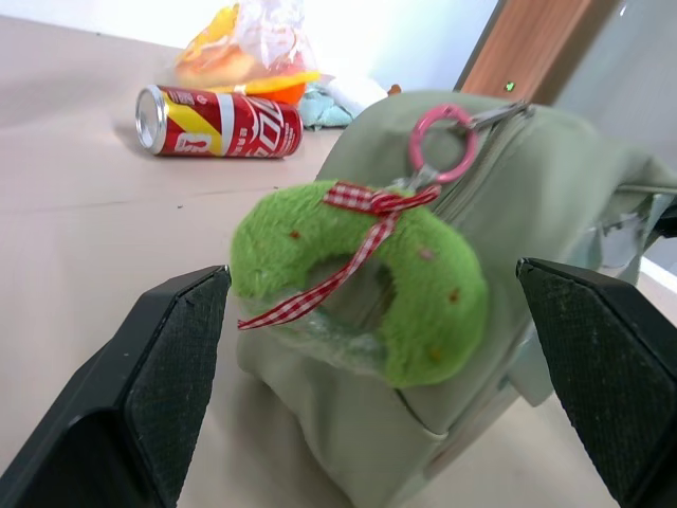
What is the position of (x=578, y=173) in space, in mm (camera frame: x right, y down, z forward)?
(71, -25, 124)

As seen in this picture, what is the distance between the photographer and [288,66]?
36.2 cm

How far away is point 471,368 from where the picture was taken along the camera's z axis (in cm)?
11.8

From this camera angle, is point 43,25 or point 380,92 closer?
point 43,25

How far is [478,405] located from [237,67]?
35.2 centimetres

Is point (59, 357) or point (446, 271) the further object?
point (59, 357)

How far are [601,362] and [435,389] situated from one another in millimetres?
59

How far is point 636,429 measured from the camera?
0.064 m

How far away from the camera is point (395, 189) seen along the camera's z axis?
0.118 meters

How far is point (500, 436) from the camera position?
0.234 metres

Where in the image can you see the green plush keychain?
[361, 278]

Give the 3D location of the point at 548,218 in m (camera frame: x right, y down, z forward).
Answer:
(0.059, -0.010, 0.117)

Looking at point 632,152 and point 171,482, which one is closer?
point 171,482

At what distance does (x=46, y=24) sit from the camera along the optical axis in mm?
467

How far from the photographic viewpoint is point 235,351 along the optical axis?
21.0 centimetres

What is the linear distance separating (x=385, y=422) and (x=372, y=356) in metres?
0.032

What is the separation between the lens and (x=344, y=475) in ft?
0.518

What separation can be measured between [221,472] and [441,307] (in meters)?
0.116
